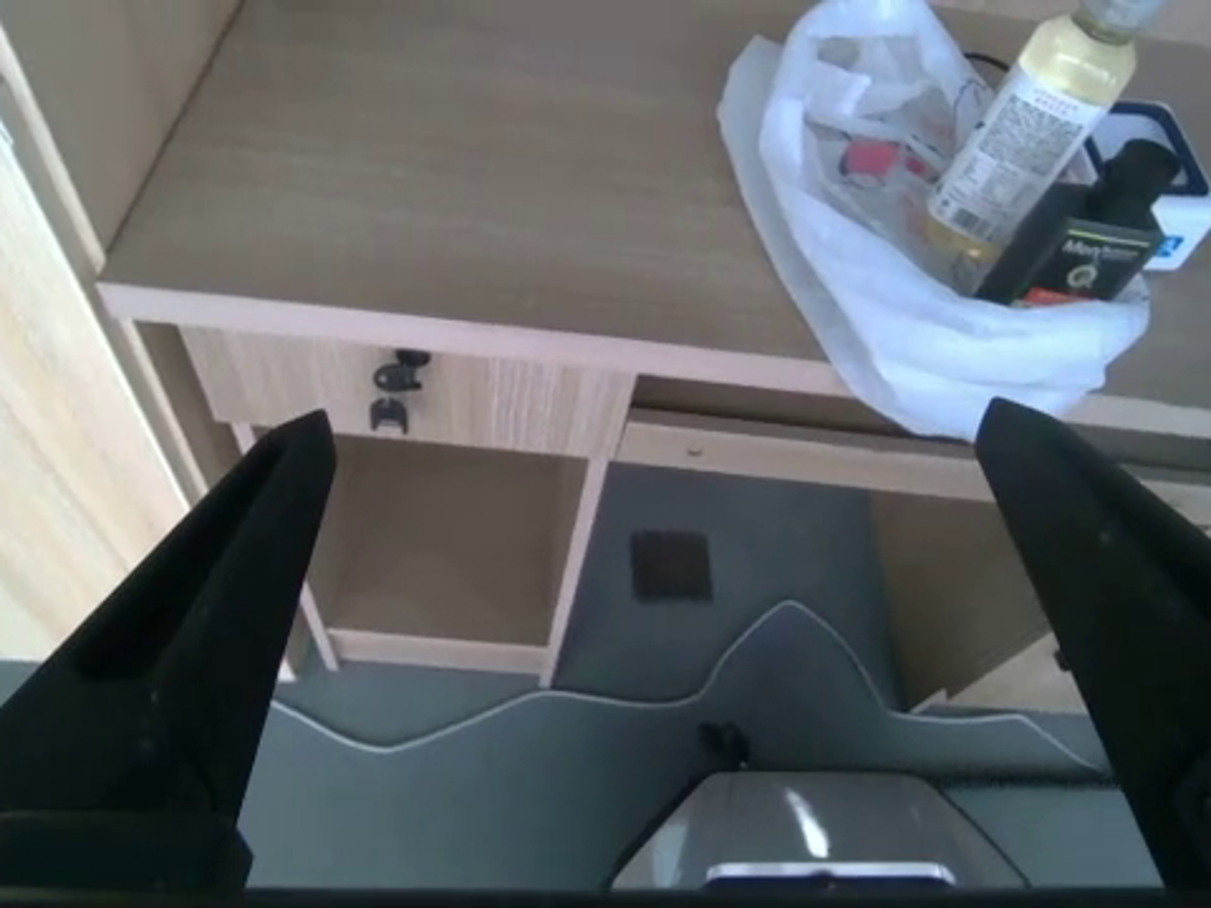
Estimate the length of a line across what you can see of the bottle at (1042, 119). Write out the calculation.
True size ≈ 6.1 cm
Edge pixels: (999, 92), (1082, 144)
Size in the image = √((1082 - 999)² + (144 - 92)²) = 98 px
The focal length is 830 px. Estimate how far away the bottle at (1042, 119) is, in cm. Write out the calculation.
Depth = focal length · true size / size in the image = 830 · 6.1 / 98 = 51.7 cm
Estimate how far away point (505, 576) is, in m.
1.039
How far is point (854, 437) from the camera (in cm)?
60.1
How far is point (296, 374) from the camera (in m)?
0.537
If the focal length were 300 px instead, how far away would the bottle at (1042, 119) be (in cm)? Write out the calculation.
Depth = focal length · true size / size in the image = 300 · 6.1 / 98 = 18.7 cm
